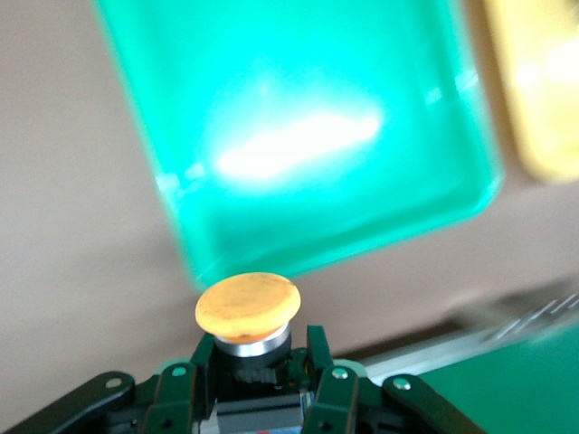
the point at [85, 125] depth: 27.8 centimeters
relative depth the point at [182, 236] wrt the orange-capped button at [246, 308]: 13.6 centimeters
greater camera distance (the point at [295, 408], the point at [438, 146]): the point at [438, 146]
camera depth of the point at [18, 62]: 27.1 centimeters
estimated depth of the point at [43, 20]: 26.9 centimeters
the point at [417, 334] range from camera: 30.9 centimeters
estimated 3D distance, the point at [295, 408] to the orange-capped button at [246, 308]: 4.1 centimeters
